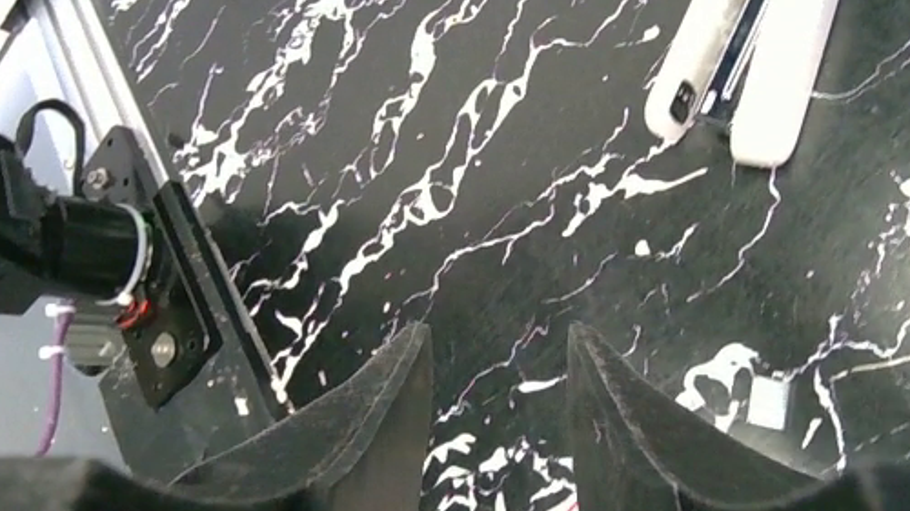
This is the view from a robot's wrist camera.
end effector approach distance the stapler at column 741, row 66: 13.2 cm
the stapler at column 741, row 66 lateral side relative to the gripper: right
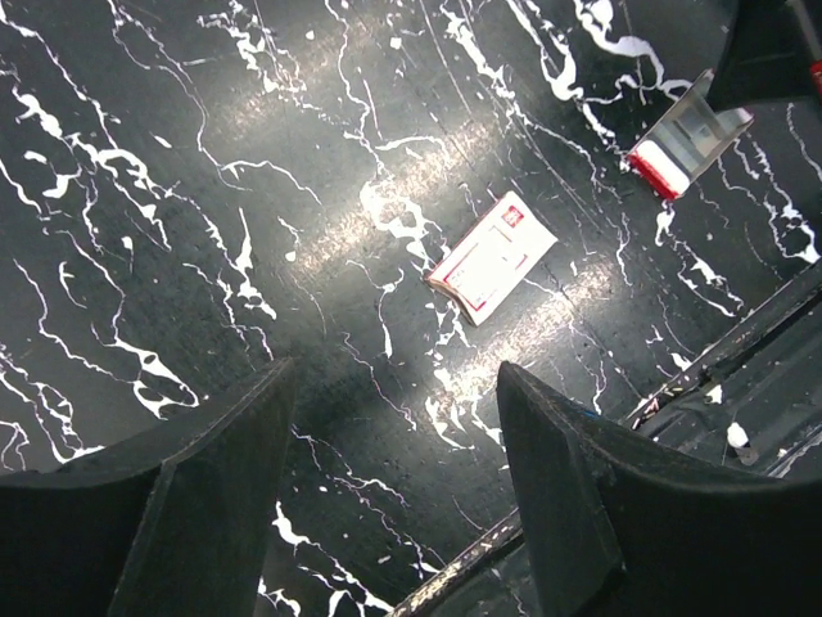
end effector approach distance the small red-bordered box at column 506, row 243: 12.7 cm
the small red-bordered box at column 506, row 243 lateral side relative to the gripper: right
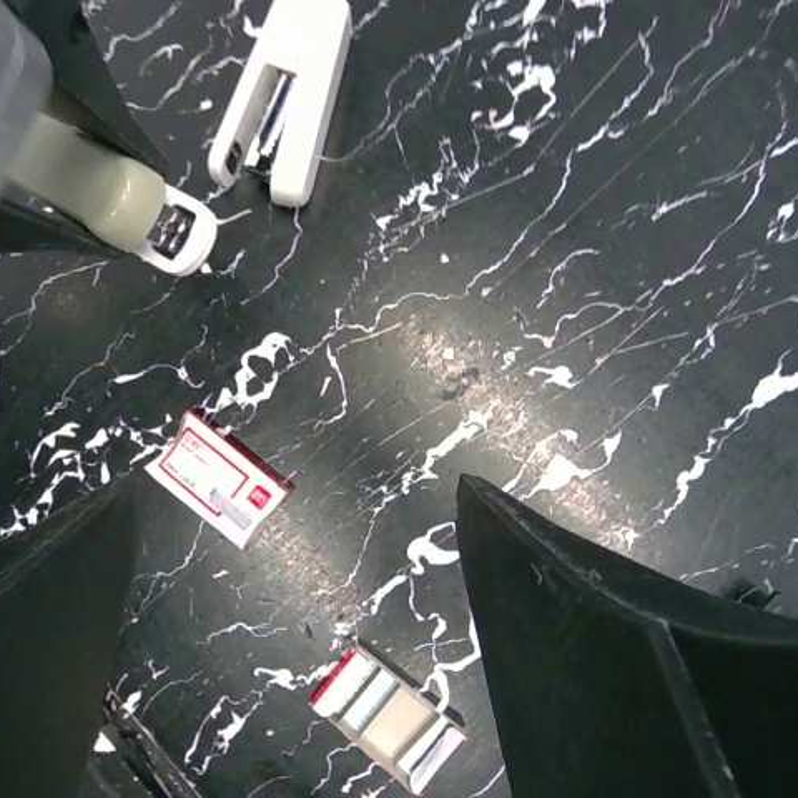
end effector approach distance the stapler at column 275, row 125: 23.6 cm
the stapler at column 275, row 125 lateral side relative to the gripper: left
